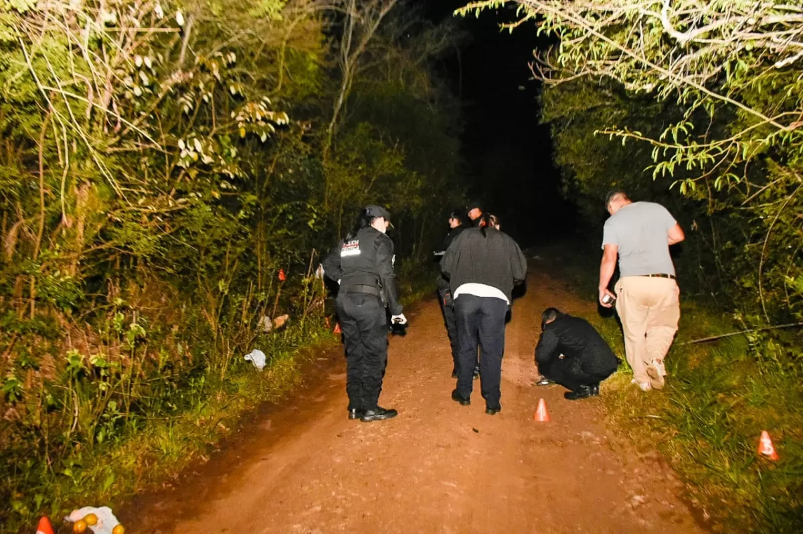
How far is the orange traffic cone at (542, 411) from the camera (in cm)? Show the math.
Edge pixels: (541, 398), (541, 422)
True size ~ 23.5 cm
Size in pixels = 422 - 398 = 24 px
Focal length ~ 530 px
Distance from the camera = focal length * true size / size in pixels = 530 * 23.5 / 24 = 519.0 cm
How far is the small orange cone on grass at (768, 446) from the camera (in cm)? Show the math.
Edge pixels: (762, 430), (774, 460)
True size ~ 25.3 cm
Size in pixels = sqrt((774 - 762)**2 + (460 - 430)**2) = 32 px
Distance from the camera = focal length * true size / size in pixels = 530 * 25.3 / 32 = 419.0 cm
